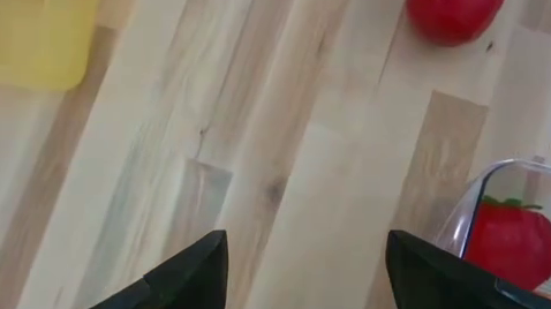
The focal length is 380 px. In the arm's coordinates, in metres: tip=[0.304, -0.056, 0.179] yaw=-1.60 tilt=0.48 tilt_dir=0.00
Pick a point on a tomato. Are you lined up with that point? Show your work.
Tomato: pixel (452, 0)
Spot straight below the gripper: (290, 240)
Gap right in the picture ≈ 0.107 m
Gap up in the picture ≈ 0.159 m
Picture right, in the arm's axes = (cos(yaw), sin(yaw)) = (cos(-1.60), sin(-1.60)) = (-0.029, -1.000)
Picture up, in the arm's axes = (-sin(yaw), cos(yaw)) = (1.000, -0.029)
Move = gap right * picture right + gap up * picture up = 0.107 * (-0.029, -1.000) + 0.159 * (1.000, -0.029) = (0.156, -0.112) m
Target = tip + move = (0.304, -0.056) + (0.156, -0.112) = (0.460, -0.168) m
Length of the move = sqrt(0.156^2 + (-0.112)^2) = 0.192 m
Lined up (within 0.02 m)? 0.192 >= 0.02, so no
